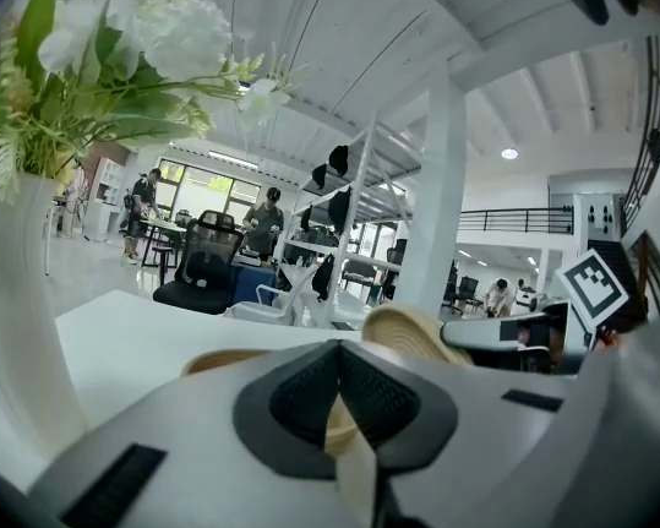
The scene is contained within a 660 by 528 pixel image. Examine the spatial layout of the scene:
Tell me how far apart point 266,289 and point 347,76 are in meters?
2.369

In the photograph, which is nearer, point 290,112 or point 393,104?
point 393,104

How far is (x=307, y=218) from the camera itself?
5.652 feet

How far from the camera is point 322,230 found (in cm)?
210.8

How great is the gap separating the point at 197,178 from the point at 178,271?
15.313ft

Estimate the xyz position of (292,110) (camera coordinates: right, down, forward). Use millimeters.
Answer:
(-523, -2034, 1973)

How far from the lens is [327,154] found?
3411mm

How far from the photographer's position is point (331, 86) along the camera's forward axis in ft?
5.310

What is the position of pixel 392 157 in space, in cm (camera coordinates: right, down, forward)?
(49.9, -84.5, 128.4)

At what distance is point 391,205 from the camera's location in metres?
1.277

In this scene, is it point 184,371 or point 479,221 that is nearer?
point 184,371

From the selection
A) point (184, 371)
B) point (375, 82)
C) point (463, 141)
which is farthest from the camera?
point (375, 82)

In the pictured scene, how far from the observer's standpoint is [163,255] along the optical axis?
1.076m

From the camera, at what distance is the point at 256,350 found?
0.230 meters

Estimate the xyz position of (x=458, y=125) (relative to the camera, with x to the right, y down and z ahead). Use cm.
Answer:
(94.7, -99.9, 96.6)

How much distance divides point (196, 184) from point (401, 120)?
5450mm

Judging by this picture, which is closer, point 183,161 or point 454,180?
point 454,180

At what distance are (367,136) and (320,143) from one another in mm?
2520

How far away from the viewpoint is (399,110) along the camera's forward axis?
1501 millimetres

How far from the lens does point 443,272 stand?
3.448 ft

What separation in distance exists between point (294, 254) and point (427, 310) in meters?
2.213

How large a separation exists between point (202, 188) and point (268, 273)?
4670 millimetres

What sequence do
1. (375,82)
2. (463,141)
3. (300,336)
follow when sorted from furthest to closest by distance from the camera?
(375,82) > (463,141) > (300,336)
